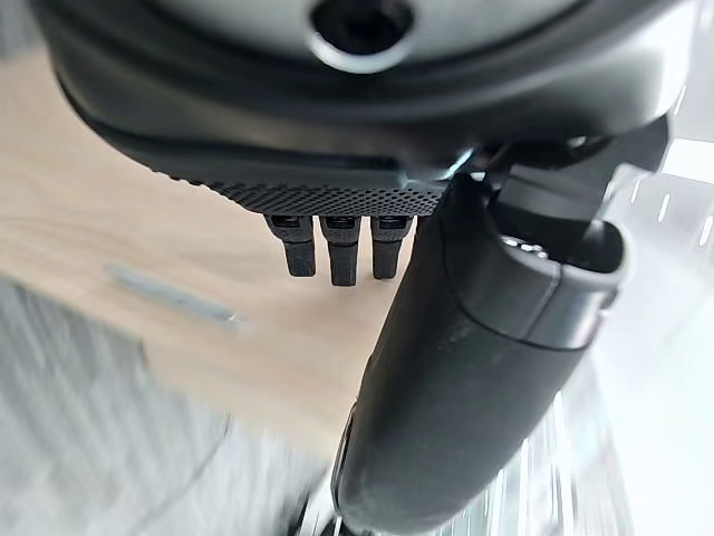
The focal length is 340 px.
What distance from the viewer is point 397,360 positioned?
0.222 ft

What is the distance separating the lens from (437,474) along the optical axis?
7.5 centimetres

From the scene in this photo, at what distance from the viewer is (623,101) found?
0.043 metres

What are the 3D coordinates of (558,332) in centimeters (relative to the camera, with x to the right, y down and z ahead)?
(3.0, 0.8, 5.4)

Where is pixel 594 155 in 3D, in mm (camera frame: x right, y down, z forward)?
(32, -18, 49)

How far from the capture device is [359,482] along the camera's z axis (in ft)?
0.276

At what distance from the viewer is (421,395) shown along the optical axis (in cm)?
6.5

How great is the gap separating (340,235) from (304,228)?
0.059 feet

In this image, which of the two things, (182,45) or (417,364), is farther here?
(417,364)

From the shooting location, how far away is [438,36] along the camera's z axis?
40 mm

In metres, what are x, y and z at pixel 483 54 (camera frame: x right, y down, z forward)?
(0.014, -0.028, 0.041)

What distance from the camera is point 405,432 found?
0.231ft

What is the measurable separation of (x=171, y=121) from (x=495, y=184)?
0.166ft

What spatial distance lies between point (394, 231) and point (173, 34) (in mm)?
104

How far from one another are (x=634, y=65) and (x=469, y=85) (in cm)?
1.9

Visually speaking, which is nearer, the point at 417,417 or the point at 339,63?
the point at 339,63

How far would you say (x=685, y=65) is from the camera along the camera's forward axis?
0.043 m

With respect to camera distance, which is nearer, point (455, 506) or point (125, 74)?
point (125, 74)

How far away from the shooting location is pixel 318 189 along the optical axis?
2.96 inches

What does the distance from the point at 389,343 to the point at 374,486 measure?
1.49 inches

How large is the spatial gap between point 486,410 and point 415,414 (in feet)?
0.045
